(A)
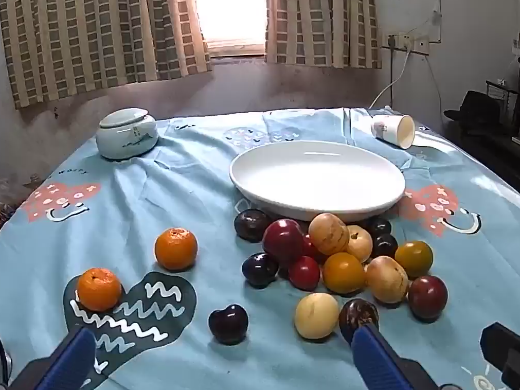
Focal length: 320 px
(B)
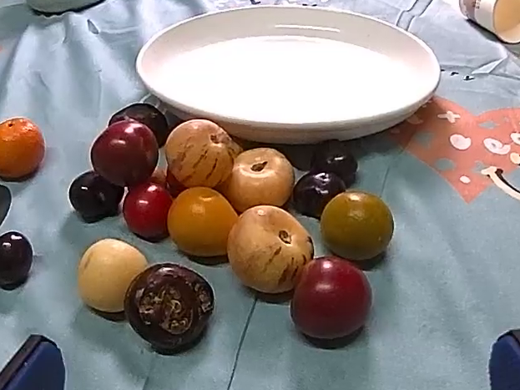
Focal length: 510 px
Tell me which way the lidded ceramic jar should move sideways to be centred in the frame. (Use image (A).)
Right.
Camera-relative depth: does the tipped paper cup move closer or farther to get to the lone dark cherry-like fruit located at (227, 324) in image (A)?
Closer.
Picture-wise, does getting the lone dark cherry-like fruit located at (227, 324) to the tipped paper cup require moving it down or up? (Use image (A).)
Up.
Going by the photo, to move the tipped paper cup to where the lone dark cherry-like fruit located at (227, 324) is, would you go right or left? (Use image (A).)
Left.
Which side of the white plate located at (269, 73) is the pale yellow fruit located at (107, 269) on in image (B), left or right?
Left.
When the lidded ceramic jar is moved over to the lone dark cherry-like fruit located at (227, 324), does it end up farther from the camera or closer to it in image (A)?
Closer.
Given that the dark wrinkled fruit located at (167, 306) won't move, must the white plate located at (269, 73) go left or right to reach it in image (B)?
Left.
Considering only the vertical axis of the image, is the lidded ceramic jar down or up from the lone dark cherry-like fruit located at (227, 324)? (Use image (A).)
Up.
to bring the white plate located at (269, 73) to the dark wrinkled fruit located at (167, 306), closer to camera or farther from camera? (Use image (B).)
Closer.
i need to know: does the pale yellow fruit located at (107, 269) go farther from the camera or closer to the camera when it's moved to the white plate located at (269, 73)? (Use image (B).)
Farther.
